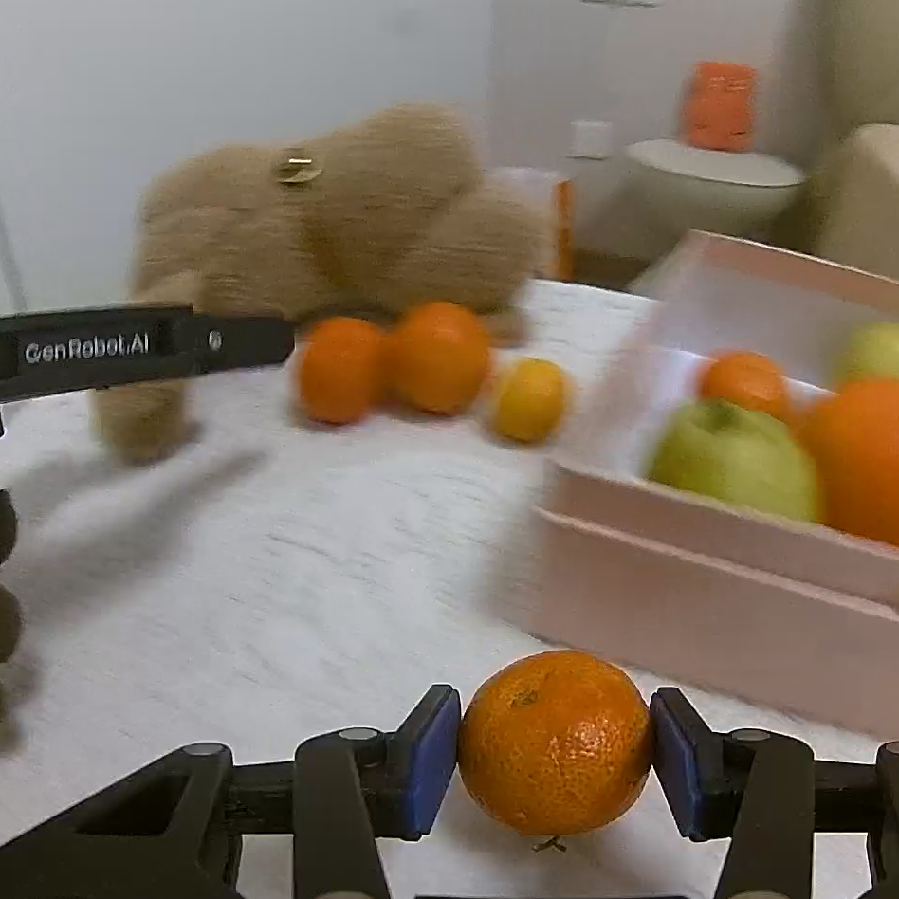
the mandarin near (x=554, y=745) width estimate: 0.03 metres.
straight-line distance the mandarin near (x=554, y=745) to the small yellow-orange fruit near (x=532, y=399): 0.18 metres.
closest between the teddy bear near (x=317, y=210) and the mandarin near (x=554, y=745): The mandarin.
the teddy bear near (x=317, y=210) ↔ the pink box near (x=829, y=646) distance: 0.28 metres.
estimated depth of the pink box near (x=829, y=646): 0.17 metres.
